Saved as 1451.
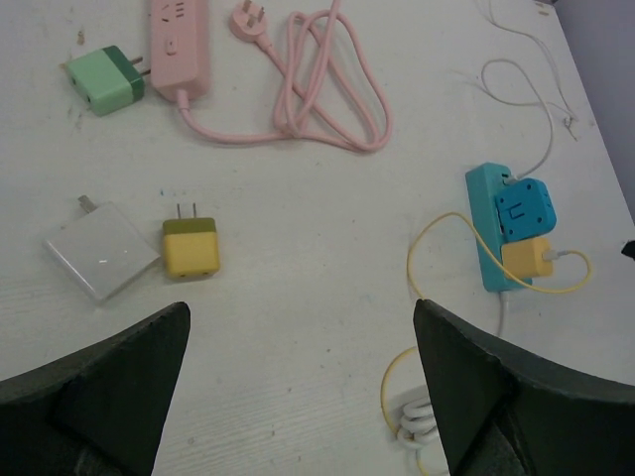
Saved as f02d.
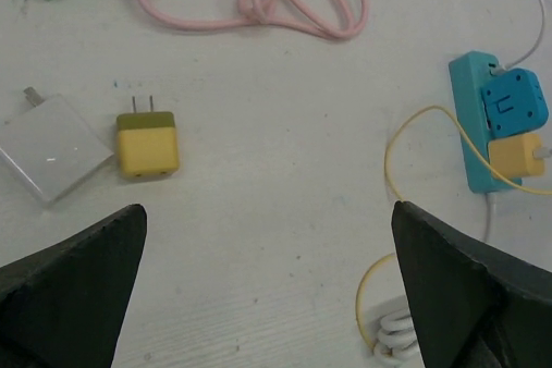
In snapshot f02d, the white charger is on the left.
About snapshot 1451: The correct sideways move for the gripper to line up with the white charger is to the left.
